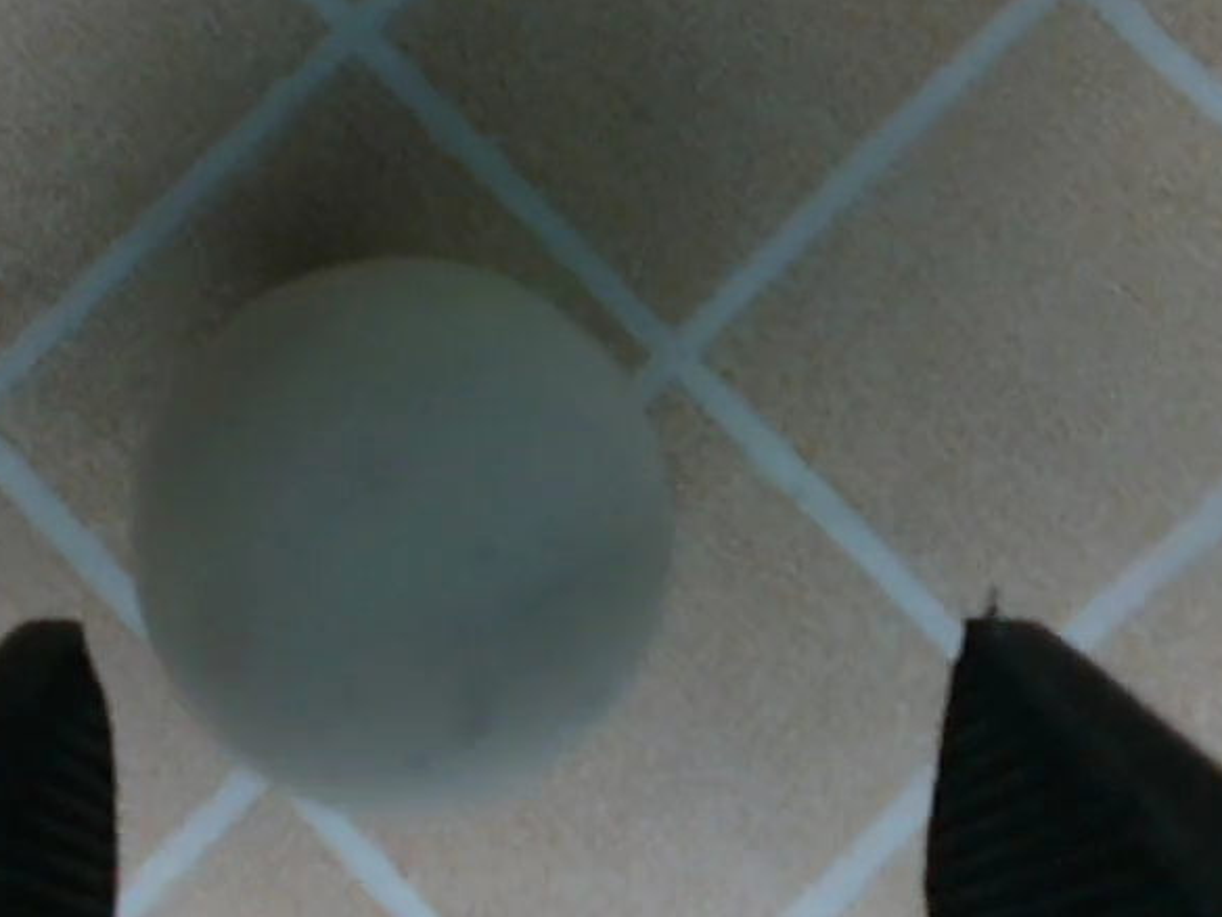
What's the distance to the ball at (x=404, y=490) from the camera position in millimetres?
Answer: 121
Measure the width of the ball at (x=404, y=490) from the image. In millimetres, please.
Answer: 36
